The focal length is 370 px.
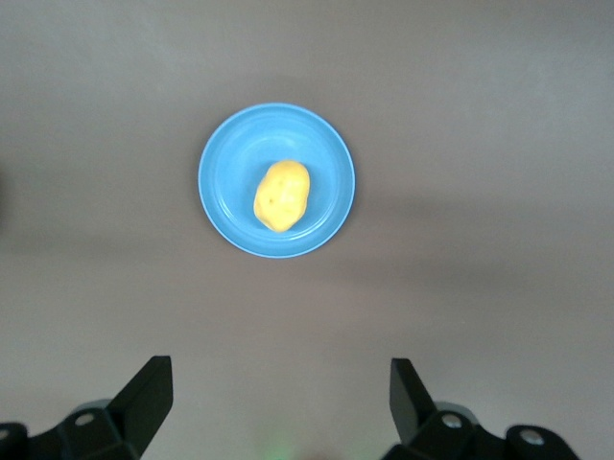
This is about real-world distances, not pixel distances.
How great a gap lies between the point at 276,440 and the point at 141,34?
641 millimetres

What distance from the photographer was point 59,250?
51.7 centimetres

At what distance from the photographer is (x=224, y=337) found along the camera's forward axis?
1.861 feet

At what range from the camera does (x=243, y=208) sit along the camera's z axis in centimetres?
49.9

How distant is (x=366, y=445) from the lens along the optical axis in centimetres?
64.2

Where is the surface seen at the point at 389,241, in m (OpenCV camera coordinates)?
(0.113, 0.014, 0.527)

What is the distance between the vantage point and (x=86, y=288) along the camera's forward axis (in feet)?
1.758

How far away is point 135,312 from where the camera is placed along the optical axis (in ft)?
1.804

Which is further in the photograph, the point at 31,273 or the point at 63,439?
the point at 31,273

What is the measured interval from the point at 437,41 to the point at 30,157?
53.8 centimetres

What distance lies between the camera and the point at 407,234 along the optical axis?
525 mm

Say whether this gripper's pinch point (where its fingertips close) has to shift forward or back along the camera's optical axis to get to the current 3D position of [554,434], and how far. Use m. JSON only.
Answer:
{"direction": "back", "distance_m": 0.067}

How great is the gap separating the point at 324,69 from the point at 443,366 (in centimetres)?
48.4

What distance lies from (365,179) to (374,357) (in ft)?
0.935

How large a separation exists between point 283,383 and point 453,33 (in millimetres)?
554

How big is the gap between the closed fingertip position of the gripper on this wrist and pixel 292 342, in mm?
425

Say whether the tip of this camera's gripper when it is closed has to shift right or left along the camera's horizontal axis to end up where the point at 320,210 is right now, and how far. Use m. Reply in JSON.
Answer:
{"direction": "right", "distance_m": 0.026}

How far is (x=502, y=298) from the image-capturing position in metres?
0.561

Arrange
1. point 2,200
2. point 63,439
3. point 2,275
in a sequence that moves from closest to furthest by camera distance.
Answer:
point 63,439 < point 2,200 < point 2,275

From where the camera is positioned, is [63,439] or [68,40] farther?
[68,40]

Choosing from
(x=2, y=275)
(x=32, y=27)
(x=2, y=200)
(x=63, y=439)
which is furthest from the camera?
(x=2, y=275)

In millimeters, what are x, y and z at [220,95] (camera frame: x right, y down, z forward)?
(-111, -170, 462)

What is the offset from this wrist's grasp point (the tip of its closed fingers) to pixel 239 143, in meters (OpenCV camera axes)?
(-0.078, -0.172, 0.306)

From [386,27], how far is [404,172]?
180 mm

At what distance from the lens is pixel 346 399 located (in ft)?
2.001

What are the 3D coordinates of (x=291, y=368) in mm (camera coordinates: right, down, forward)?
(-29, 218, 588)
